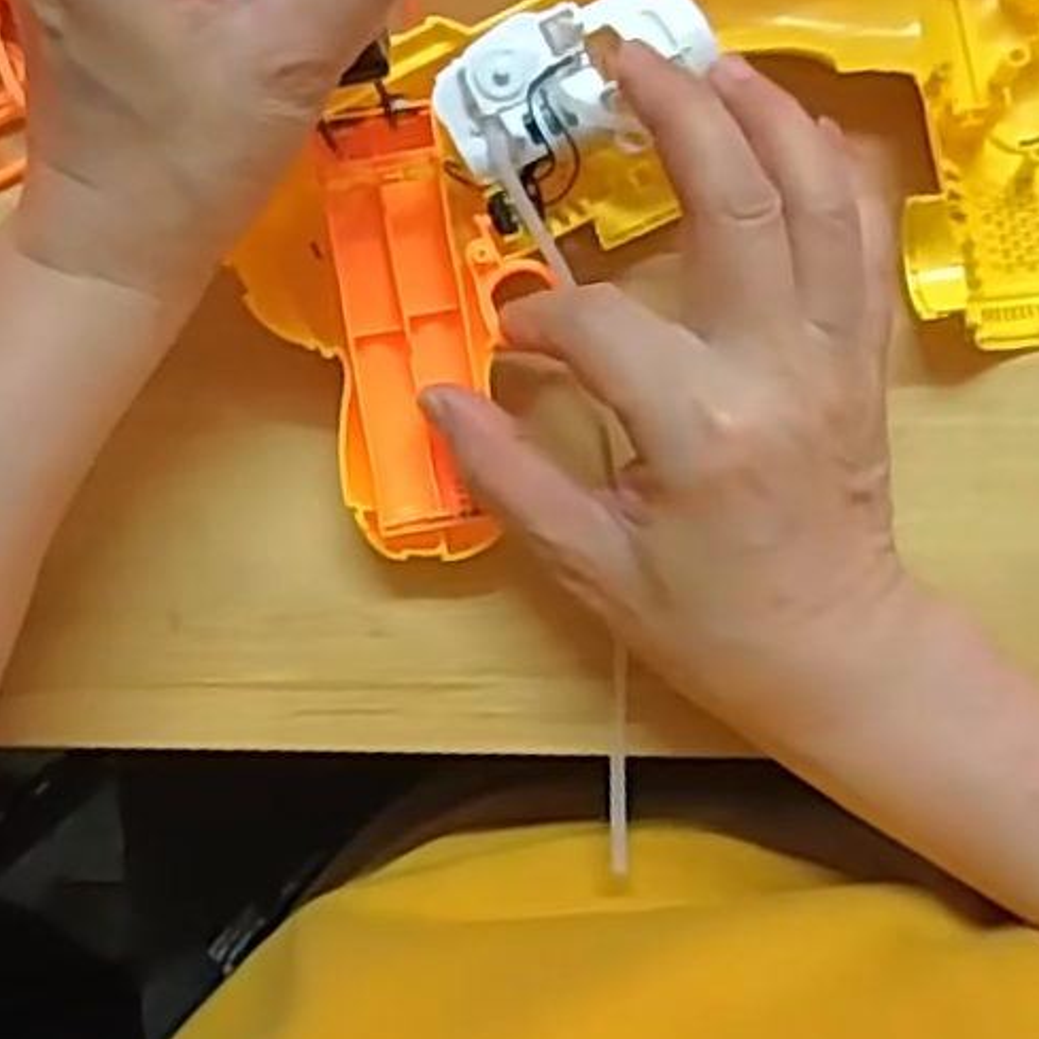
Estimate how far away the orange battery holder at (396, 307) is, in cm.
34.9
